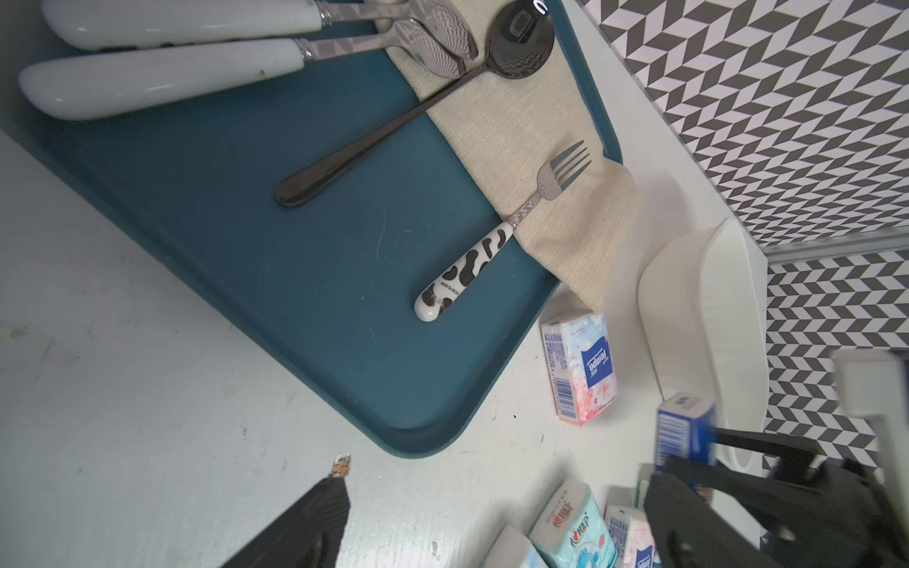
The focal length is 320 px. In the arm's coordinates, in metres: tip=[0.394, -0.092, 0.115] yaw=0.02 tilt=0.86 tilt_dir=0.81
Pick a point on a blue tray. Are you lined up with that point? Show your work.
Blue tray: at (317, 275)
Where the gripper would land if lowered vertically: (370, 419)
Gap right in the picture ≈ -0.027 m
Gap up in the picture ≈ 0.068 m
Picture right, in the arm's axes = (cos(yaw), sin(yaw)) = (cos(0.02), sin(0.02)) = (1.000, 0.020)
Picture up, in the arm's axes = (-sin(yaw), cos(yaw)) = (-0.020, 1.000)
Move = gap right × picture right + gap up × picture up = -0.027 × (1.000, 0.020) + 0.068 × (-0.020, 1.000) = (-0.028, 0.067) m
Goal = tip + move = (0.394, -0.092) + (-0.028, 0.067) = (0.366, -0.025) m
Distance to move = √((-0.028)² + 0.067²) = 0.073 m
Lined up (within 0.02 m)? 0.073 ≥ 0.02, so no
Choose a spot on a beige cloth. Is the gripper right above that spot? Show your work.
Beige cloth: at (506, 123)
Where the gripper would land if lowered vertically: (370, 419)
Gap right in the picture ≈ 0.085 m
Gap up in the picture ≈ 0.175 m
Picture right, in the arm's axes = (cos(yaw), sin(yaw)) = (cos(0.02), sin(0.02)) = (1.000, 0.020)
Picture up, in the arm's axes = (-sin(yaw), cos(yaw)) = (-0.020, 1.000)
Move = gap right × picture right + gap up × picture up = 0.085 × (1.000, 0.020) + 0.175 × (-0.020, 1.000) = (0.082, 0.177) m
Goal = tip + move = (0.394, -0.092) + (0.082, 0.177) = (0.476, 0.085) m
Distance to move = √(0.082² + 0.177²) = 0.195 m
Lined up (within 0.02 m)? 0.195 ≥ 0.02, so no
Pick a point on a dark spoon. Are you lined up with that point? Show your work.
Dark spoon: at (522, 32)
Where the gripper would land if lowered vertically: (370, 419)
Gap right in the picture ≈ 0.083 m
Gap up in the picture ≈ 0.224 m
Picture right, in the arm's axes = (cos(yaw), sin(yaw)) = (cos(0.02), sin(0.02)) = (1.000, 0.020)
Picture up, in the arm's axes = (-sin(yaw), cos(yaw)) = (-0.020, 1.000)
Move = gap right × picture right + gap up × picture up = 0.083 × (1.000, 0.020) + 0.224 × (-0.020, 1.000) = (0.079, 0.226) m
Goal = tip + move = (0.394, -0.092) + (0.079, 0.226) = (0.473, 0.134) m
Distance to move = √(0.079² + 0.226²) = 0.239 m
Lined up (within 0.02 m)? 0.239 ≥ 0.02, so no
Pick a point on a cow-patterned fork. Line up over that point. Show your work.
Cow-patterned fork: at (560, 172)
Where the gripper would land if lowered vertically: (370, 419)
Gap right in the picture ≈ 0.136 m
Gap up in the picture ≈ 0.155 m
Picture right, in the arm's axes = (cos(yaw), sin(yaw)) = (cos(0.02), sin(0.02)) = (1.000, 0.020)
Picture up, in the arm's axes = (-sin(yaw), cos(yaw)) = (-0.020, 1.000)
Move = gap right × picture right + gap up × picture up = 0.136 × (1.000, 0.020) + 0.155 × (-0.020, 1.000) = (0.133, 0.158) m
Goal = tip + move = (0.394, -0.092) + (0.133, 0.158) = (0.527, 0.066) m
Distance to move = √(0.133² + 0.158²) = 0.207 m
Lined up before moving (within 0.02 m)? 0.207 ≥ 0.02, so no
